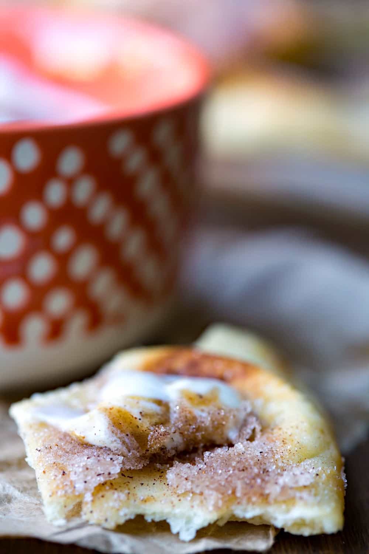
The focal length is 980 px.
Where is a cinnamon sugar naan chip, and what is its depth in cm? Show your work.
Pixel: (185, 446)
Endpoints: (19, 427), (340, 463)
Size in the image = √((340 - 19)² + (463 - 427)²) = 323 px
Actual size ≈ 6.5 cm
Distance = focal length · actual size / size in the image = 980 · 6.5 / 323 = 19.7 cm
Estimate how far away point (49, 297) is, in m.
0.239
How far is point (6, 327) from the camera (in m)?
0.235
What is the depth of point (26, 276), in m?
0.233
